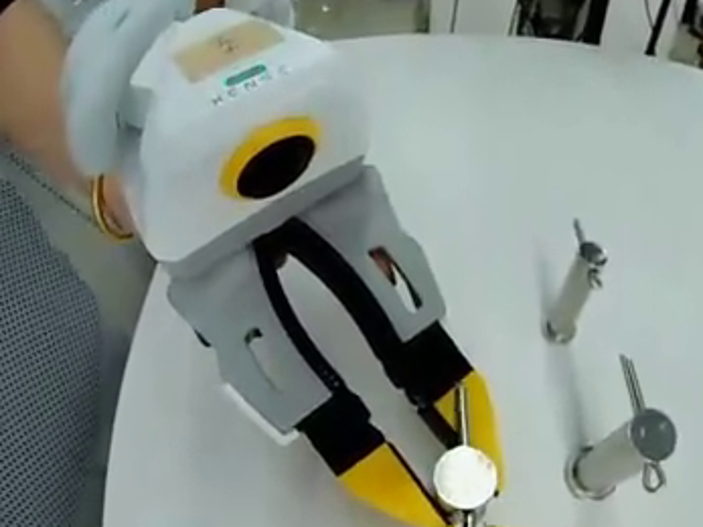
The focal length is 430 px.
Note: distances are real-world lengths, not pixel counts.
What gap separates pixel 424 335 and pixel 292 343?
44mm

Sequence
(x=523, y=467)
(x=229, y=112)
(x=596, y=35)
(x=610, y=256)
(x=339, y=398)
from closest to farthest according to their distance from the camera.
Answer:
(x=229, y=112), (x=339, y=398), (x=523, y=467), (x=610, y=256), (x=596, y=35)

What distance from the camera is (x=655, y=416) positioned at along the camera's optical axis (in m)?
0.11

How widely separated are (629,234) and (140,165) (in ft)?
0.88

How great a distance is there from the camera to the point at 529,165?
0.947 feet

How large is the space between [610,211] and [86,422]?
1.304ft

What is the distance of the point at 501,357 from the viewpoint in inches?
7.79

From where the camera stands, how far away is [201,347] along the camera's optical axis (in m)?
0.23

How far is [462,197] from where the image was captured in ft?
0.90

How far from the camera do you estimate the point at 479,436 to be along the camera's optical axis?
13.5 cm

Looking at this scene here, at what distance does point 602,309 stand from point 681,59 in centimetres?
240.2

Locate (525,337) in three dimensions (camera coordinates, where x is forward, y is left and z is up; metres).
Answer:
(0.203, -0.088, -0.037)

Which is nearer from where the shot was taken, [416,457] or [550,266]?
[416,457]

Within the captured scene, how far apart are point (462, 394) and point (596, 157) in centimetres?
25.1

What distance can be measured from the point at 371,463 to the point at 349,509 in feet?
0.19

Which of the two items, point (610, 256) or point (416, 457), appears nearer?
point (416, 457)

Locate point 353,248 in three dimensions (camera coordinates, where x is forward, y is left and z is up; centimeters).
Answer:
(14.8, -0.1, 0.5)

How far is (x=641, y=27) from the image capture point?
142.2 centimetres

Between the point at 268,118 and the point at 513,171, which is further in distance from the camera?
the point at 513,171

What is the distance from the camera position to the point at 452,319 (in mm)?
216

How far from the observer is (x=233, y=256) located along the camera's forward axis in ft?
0.46

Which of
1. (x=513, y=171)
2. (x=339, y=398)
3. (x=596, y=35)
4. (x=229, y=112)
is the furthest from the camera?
(x=596, y=35)

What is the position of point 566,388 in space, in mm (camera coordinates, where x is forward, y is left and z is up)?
(181, -102, -59)
